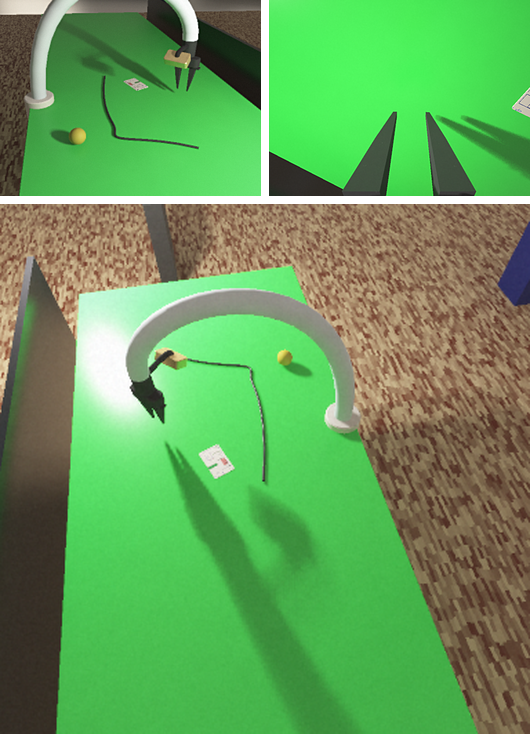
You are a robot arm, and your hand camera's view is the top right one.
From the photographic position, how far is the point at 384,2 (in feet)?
0.443

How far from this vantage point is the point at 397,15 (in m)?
0.138

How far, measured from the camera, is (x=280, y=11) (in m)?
0.150

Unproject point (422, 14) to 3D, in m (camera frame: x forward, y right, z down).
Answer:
(0.135, 0.023, -0.081)

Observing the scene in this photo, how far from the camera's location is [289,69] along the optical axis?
0.177m

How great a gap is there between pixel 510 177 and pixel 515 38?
0.770ft

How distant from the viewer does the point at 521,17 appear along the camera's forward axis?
0.407 feet

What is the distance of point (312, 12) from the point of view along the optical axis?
0.147 m

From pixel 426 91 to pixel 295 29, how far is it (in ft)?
0.499

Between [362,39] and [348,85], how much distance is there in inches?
2.26

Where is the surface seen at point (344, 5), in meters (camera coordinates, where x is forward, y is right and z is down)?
(0.141, -0.051, -0.088)

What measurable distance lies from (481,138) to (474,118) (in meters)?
0.039

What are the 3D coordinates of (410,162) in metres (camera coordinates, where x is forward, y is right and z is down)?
(0.229, 0.020, 0.105)

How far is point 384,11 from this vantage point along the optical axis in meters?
0.138

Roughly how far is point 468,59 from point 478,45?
0.016m

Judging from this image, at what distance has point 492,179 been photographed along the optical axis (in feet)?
0.757

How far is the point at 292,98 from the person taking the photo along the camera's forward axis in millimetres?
195

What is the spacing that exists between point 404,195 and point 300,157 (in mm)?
194
